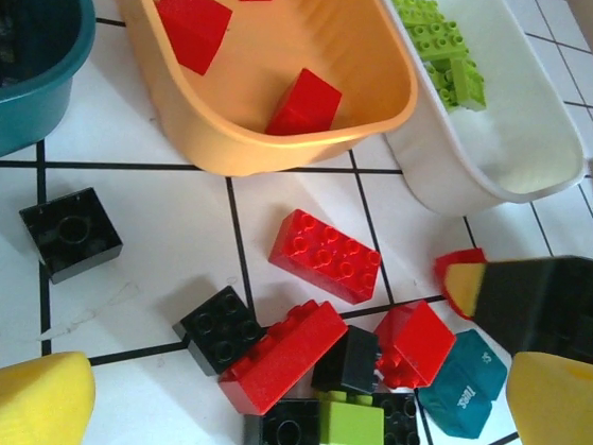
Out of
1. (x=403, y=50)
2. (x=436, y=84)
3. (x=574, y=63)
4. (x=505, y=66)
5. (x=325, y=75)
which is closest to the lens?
(x=403, y=50)

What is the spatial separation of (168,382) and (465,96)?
1.021ft

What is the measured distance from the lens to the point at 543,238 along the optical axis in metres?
0.387

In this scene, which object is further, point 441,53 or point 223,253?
point 441,53

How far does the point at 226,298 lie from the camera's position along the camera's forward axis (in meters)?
0.207

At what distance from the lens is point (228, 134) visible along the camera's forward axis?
0.625ft

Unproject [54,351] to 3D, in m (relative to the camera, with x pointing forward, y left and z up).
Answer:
(0.185, 0.108, -0.057)

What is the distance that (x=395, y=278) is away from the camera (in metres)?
0.289

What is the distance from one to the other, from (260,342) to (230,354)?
0.015 meters

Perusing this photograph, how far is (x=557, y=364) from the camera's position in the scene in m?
0.083

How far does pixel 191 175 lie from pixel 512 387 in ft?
0.652

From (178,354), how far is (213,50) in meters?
0.178

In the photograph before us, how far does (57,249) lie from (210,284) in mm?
78

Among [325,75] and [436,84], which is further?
[436,84]

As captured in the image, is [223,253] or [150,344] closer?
[150,344]

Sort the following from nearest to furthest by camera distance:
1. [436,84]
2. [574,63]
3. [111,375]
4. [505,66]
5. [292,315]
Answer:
1. [111,375]
2. [292,315]
3. [436,84]
4. [505,66]
5. [574,63]

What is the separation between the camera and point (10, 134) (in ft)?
0.581

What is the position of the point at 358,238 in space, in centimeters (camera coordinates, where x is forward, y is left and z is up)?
(28.6, -4.2, -1.1)

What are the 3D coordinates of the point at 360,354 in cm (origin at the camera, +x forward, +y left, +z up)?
(21.9, -3.3, -6.9)

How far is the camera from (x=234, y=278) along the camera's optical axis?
0.774ft

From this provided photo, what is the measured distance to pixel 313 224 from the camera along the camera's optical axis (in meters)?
0.245

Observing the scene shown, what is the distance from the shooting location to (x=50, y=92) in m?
0.166

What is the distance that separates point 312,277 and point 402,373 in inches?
2.91
